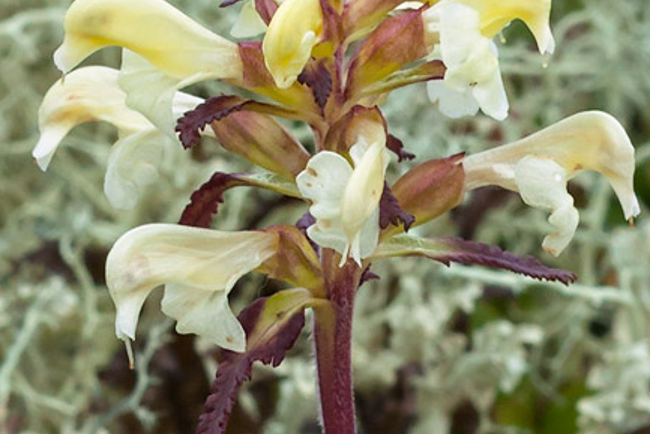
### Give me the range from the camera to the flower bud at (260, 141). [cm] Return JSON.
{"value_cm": 17.7}

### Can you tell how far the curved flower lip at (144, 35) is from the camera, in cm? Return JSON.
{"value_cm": 17.2}

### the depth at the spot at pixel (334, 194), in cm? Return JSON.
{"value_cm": 16.5}

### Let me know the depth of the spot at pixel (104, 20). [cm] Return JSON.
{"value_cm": 17.2}

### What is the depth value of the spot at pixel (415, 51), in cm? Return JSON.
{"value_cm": 17.4}

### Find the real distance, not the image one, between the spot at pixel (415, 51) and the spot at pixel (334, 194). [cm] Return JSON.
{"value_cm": 1.6}

